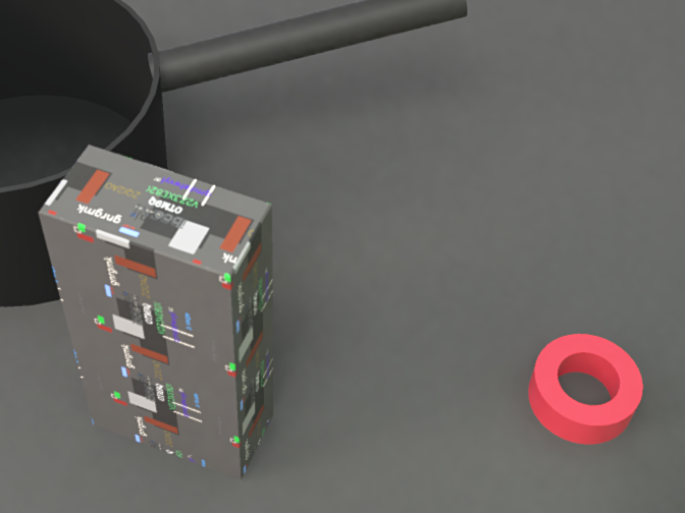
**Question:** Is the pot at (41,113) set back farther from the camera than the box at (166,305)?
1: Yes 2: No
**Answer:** 1: Yes

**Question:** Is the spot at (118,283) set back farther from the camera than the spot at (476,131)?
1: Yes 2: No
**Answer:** 2: No

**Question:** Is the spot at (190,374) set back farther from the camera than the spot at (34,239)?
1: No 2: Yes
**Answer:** 1: No

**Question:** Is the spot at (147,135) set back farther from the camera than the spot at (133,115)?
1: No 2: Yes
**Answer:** 1: No

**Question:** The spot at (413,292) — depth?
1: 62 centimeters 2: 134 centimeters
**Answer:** 1: 62 centimeters

